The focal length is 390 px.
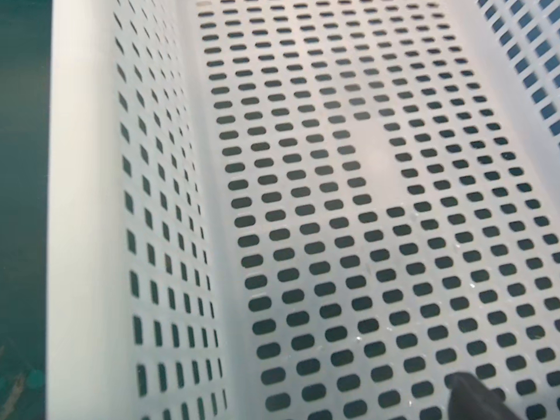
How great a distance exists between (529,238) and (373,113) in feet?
0.35

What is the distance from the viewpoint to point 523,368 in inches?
7.89

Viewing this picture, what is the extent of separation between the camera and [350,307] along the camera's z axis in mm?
200

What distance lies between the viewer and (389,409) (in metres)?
0.18

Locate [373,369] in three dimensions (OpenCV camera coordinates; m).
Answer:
(0.043, 0.069, 0.193)

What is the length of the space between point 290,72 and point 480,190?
0.430ft

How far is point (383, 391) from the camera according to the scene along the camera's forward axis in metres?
0.19

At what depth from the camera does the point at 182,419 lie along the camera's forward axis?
0.391ft

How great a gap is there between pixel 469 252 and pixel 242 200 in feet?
0.41

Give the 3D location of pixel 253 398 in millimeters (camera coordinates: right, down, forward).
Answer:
(-12, 77, 181)

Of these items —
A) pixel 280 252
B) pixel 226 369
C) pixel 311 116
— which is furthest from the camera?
pixel 311 116

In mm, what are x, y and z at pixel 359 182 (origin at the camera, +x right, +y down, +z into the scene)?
(45, -16, 227)

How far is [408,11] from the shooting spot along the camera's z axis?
27.7cm

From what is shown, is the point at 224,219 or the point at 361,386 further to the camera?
the point at 224,219

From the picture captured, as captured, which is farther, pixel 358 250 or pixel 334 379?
pixel 358 250

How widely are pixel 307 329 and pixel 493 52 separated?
20.7 cm

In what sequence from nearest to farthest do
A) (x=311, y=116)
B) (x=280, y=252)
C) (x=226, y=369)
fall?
(x=226, y=369)
(x=280, y=252)
(x=311, y=116)

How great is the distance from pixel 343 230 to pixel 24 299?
165 mm

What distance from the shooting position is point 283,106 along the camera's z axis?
23.8 cm

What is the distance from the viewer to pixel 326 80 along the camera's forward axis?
0.25 m

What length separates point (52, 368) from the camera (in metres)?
0.08

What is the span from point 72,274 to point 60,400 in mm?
23

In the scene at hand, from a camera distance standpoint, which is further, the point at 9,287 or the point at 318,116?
the point at 318,116
